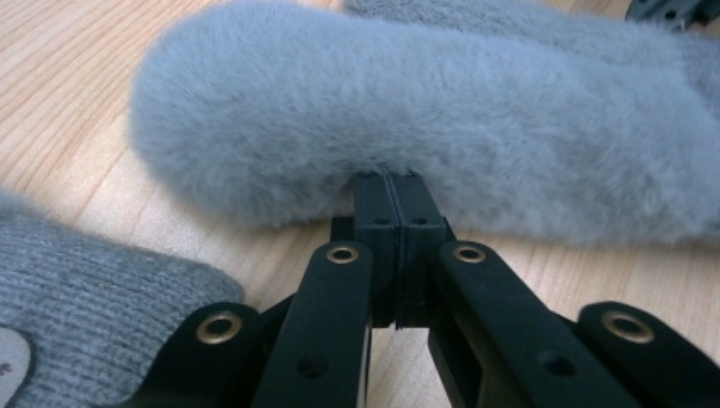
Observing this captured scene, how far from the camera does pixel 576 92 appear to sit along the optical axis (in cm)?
12.1

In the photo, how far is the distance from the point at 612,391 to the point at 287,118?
0.101m

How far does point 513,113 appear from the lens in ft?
0.387

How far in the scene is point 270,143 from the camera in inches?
4.23

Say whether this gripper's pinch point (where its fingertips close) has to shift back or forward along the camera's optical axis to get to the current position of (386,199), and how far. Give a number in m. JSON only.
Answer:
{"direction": "back", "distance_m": 0.022}

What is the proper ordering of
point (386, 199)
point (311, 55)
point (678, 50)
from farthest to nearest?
point (678, 50) > point (311, 55) > point (386, 199)

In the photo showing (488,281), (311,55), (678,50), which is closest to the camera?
(488,281)

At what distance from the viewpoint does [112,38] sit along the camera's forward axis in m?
0.139

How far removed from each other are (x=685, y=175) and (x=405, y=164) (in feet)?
0.305

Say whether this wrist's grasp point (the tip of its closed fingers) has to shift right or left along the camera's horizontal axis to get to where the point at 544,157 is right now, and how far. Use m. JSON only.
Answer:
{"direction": "right", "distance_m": 0.047}

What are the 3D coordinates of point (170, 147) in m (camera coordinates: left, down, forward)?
(0.055, -0.016, 0.106)

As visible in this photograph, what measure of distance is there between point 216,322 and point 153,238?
0.213ft

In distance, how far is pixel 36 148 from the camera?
4.65 inches

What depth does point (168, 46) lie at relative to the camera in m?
0.113

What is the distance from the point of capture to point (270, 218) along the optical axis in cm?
10.8

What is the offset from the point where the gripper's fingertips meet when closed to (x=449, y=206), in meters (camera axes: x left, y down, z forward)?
(-0.016, -0.001, -0.003)

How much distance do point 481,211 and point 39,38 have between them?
0.168m

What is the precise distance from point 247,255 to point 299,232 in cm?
2.0

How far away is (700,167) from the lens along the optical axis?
0.390 ft

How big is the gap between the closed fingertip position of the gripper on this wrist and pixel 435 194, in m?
0.014

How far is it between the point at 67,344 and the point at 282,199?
2.22 inches

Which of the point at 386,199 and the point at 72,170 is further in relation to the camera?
the point at 72,170

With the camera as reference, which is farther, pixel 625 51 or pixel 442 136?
pixel 625 51

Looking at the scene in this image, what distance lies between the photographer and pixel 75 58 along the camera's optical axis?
133mm

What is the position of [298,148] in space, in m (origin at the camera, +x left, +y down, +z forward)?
(0.018, -0.016, 0.105)

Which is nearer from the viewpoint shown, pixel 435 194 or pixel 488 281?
pixel 488 281

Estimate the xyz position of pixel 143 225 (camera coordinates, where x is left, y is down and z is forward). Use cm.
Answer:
(6.7, 0.6, 11.3)
